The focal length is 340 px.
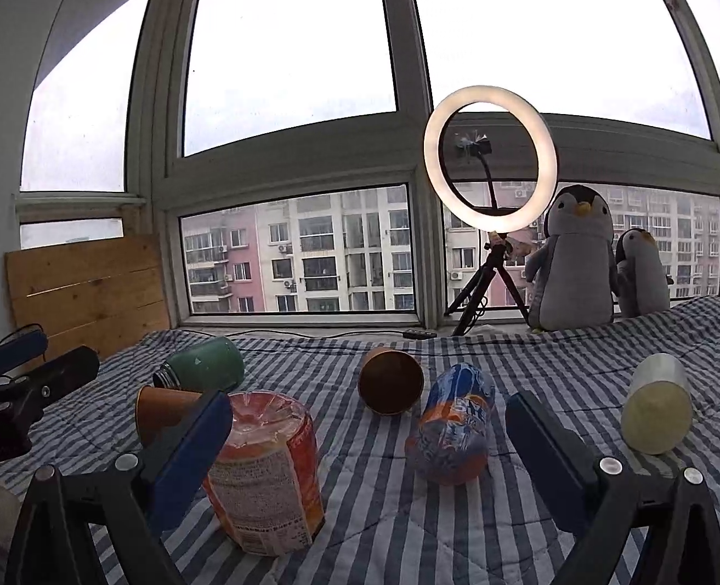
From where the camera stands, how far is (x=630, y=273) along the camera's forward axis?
1.715 ft

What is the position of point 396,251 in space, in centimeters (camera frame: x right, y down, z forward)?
(8.0, -8.9, 74.1)

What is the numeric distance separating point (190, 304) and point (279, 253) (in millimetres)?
330

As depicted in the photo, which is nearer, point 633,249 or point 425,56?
point 633,249

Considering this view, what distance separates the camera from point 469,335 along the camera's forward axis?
0.56m

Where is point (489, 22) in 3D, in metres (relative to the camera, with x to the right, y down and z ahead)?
(0.301, -0.640, 0.566)

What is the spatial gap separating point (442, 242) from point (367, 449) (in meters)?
0.49

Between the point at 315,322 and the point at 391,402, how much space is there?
424 millimetres

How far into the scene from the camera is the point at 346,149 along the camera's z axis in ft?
2.17

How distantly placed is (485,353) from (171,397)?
435mm

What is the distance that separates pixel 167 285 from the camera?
83.2 cm

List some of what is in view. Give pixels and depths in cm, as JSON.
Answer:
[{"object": "orange-labelled tub", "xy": [267, 474], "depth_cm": 15.7}]

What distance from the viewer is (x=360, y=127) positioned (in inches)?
25.44

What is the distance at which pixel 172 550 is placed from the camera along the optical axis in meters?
0.16

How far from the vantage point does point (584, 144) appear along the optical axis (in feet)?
1.78

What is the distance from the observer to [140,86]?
0.70 meters

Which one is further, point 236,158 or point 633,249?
point 236,158

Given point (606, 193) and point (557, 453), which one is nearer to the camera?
point (557, 453)
